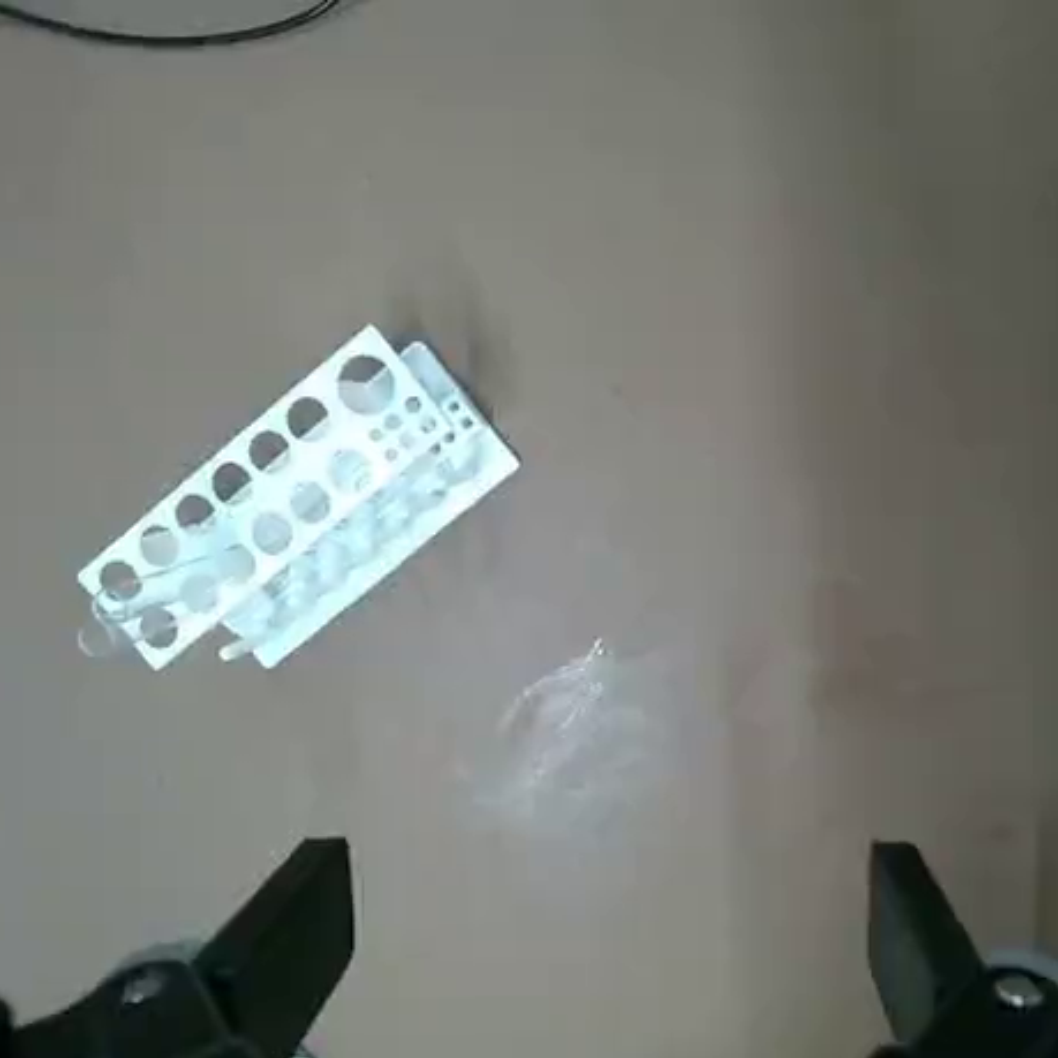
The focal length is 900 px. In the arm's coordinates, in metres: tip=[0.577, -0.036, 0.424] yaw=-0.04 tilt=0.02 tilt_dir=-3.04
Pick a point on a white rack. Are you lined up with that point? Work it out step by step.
White rack: at (289, 505)
Spot straight below the gripper: (677, 558)
Gap right in the picture ≈ -0.208 m
Gap up in the picture ≈ 0.042 m
Picture right, in the arm's axes = (cos(yaw), sin(yaw)) = (cos(-0.04), sin(-0.04)) = (0.999, -0.040)
Picture up, in the arm's axes = (-sin(yaw), cos(yaw)) = (0.040, 0.999)
Move = gap right × picture right + gap up × picture up = -0.208 × (0.999, -0.040) + 0.042 × (0.040, 0.999) = (-0.206, 0.050) m
Goal = tip + move = (0.577, -0.036) + (-0.206, 0.050) = (0.371, 0.014) m
Distance to move = √((-0.206)² + 0.050²) = 0.212 m
Lined up (within 0.02 m)? 0.212 ≥ 0.02, so no
